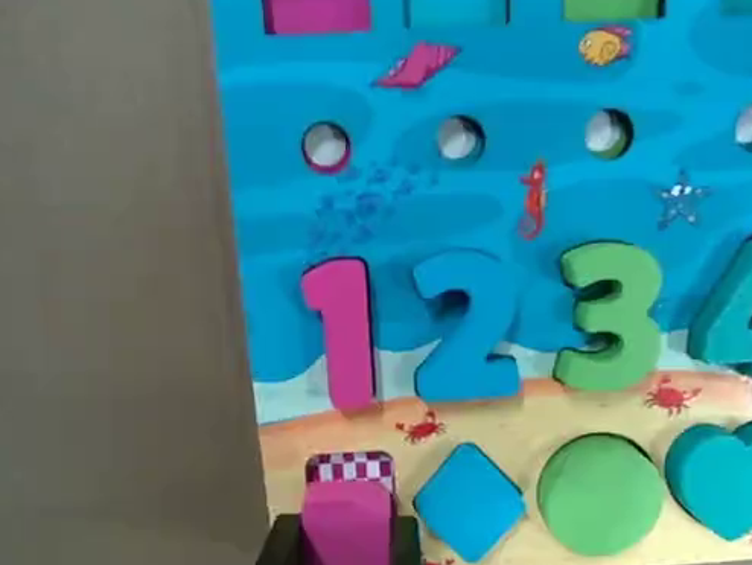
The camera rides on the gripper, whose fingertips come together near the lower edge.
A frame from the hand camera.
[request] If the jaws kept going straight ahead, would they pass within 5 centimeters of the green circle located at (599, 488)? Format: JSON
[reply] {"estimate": false}
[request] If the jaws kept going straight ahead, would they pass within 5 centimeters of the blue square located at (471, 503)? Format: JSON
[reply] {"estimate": true}
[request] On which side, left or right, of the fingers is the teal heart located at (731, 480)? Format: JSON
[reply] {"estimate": "right"}
